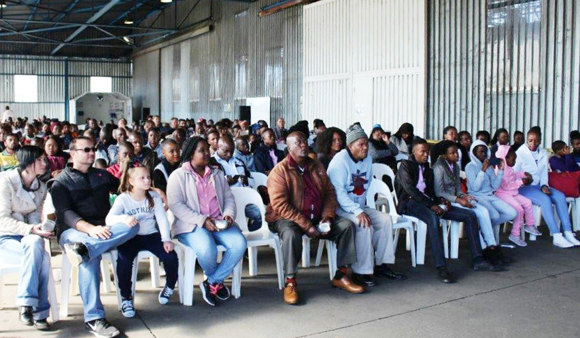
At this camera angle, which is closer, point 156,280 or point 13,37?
point 156,280

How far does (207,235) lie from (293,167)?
904 millimetres

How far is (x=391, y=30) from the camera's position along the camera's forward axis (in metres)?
11.4

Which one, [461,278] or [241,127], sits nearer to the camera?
[461,278]

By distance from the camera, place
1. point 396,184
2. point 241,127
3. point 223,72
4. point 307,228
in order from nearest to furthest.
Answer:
point 307,228, point 396,184, point 241,127, point 223,72

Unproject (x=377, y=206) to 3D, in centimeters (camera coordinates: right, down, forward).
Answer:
(103, 44, 697)

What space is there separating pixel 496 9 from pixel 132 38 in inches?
903

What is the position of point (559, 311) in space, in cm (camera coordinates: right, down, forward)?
(189, 101, 417)

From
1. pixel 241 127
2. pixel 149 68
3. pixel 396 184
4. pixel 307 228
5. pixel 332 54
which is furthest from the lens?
pixel 149 68

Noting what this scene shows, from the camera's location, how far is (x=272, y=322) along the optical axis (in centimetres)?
400

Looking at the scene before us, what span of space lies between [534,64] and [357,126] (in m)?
4.53

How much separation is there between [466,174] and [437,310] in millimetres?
2274

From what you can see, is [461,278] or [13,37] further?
[13,37]

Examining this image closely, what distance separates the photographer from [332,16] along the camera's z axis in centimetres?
1302

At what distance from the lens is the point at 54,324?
3.92m

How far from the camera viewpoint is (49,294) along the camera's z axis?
12.9 ft

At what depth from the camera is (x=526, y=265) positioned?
544 centimetres

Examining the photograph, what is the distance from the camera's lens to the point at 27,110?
28634 millimetres

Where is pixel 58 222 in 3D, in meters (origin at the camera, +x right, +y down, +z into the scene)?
(-1.60, 0.37, 4.13)

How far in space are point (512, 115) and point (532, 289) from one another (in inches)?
199

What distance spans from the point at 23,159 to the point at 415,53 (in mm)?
8143

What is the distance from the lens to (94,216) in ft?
13.7

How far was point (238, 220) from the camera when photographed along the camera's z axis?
507 centimetres
